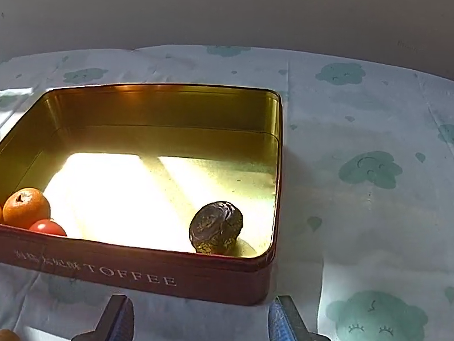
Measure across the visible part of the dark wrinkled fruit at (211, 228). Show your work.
Actual size ≈ 3.6 cm
Edge pixels: (188, 228), (242, 228)
Size in the image = 242 - 188 = 54 px
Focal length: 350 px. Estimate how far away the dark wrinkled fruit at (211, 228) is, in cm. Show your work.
Depth = focal length · actual size / size in the image = 350 · 3.6 / 54 = 23.3 cm
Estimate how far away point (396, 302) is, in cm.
20.5
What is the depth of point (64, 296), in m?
0.23
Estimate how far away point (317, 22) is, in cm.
49.9
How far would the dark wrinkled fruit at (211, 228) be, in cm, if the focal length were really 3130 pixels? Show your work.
Depth = focal length · actual size / size in the image = 3130 · 3.6 / 54 = 208.7 cm
